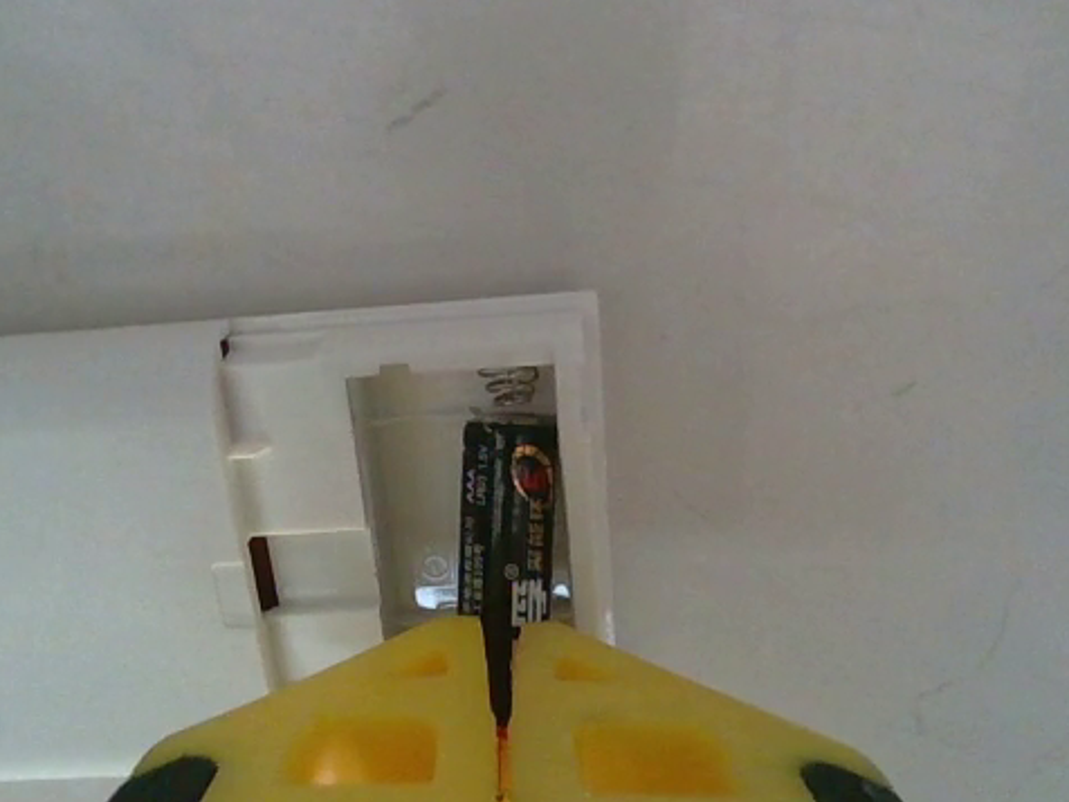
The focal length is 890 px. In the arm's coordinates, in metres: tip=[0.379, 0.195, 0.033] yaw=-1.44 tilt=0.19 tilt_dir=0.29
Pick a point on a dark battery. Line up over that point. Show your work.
Dark battery: pixel (510, 481)
Going straight down, the gripper lands at: (508, 625)
Offset right in the picture ~ 0.000 m
Offset up in the picture ~ 0.017 m
Picture right, in the arm's axes = (cos(yaw), sin(yaw)) = (cos(-1.44), sin(-1.44)) = (0.130, -0.991)
Picture up, in the arm's axes = (-sin(yaw), cos(yaw)) = (0.991, 0.130)
Move = offset right * picture right + offset up * picture up = 0.000 * (0.130, -0.991) + 0.017 * (0.991, 0.130) = (0.017, 0.002) m
Goal = tip + move = (0.379, 0.195) + (0.017, 0.002) = (0.396, 0.197) m
Distance to move = sqrt(0.017**2 + 0.002**2) = 0.017 m
Already lined up (within 0.02 m)? 0.017 < 0.02, so yes
